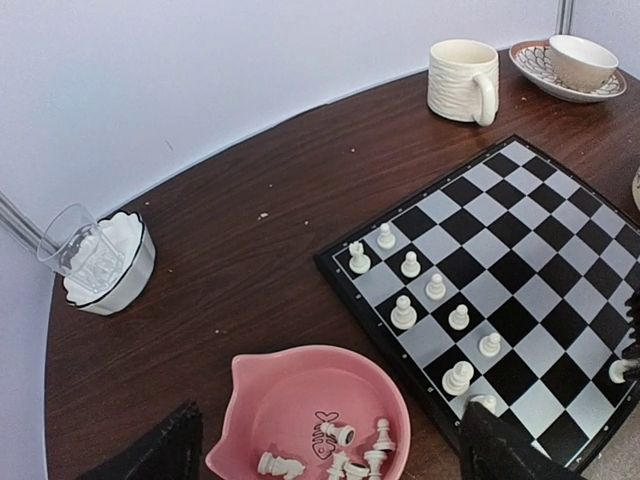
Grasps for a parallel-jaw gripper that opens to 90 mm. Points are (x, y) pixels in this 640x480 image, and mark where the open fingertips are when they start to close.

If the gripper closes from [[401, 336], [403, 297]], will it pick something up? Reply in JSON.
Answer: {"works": true}

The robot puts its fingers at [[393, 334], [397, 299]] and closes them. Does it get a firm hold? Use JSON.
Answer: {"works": true}

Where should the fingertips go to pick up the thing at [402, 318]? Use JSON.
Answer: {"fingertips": [[370, 313], [435, 324]]}

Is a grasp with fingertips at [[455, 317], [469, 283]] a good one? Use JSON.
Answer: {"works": false, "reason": "misses"}

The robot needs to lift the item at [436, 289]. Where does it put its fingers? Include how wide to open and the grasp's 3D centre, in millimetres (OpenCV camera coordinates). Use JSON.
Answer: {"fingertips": [[428, 306], [442, 274]], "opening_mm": 31, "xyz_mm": [83, 32, 254]}

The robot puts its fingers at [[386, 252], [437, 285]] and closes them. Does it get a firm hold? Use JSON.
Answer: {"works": false, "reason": "blocked"}

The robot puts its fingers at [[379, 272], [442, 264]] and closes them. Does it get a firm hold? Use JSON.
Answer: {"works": true}

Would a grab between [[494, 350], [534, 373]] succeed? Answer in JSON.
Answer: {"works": false, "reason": "finger_hits_object"}

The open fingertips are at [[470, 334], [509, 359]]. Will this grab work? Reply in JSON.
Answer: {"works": true}

